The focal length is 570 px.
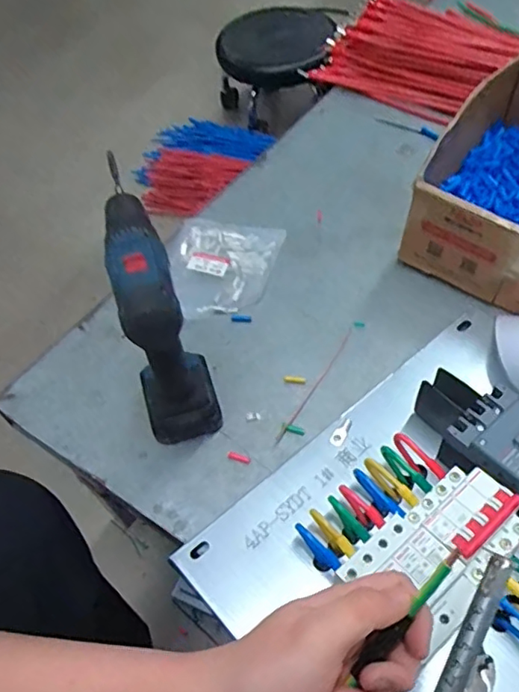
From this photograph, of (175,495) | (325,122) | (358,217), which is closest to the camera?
(175,495)

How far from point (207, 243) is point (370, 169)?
0.284 metres

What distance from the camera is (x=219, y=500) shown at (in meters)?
0.537

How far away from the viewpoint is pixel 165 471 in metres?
0.561

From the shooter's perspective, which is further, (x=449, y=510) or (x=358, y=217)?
(x=358, y=217)

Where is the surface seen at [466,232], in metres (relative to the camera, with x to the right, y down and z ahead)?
(0.223, -0.120, 0.625)

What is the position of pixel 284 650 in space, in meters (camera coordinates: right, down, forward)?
(0.012, 0.151, 0.269)

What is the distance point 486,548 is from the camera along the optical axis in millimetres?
446

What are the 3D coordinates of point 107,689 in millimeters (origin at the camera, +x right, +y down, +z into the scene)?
(-80, 181, 285)

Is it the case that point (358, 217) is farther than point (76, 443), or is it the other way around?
point (358, 217)

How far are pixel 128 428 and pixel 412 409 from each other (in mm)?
294

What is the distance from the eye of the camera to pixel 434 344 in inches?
24.69

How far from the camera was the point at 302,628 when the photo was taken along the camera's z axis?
0.274 m

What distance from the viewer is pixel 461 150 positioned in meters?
0.768

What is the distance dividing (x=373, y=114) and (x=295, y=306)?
402 millimetres

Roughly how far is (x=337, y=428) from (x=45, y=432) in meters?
0.300

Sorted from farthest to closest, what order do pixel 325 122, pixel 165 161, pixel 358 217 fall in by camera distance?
pixel 165 161 > pixel 325 122 > pixel 358 217

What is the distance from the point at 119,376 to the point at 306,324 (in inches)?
8.66

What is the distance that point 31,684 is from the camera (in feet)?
0.964

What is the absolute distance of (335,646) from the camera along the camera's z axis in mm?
270

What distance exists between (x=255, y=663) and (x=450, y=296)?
0.520m

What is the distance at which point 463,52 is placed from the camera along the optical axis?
37.68 inches
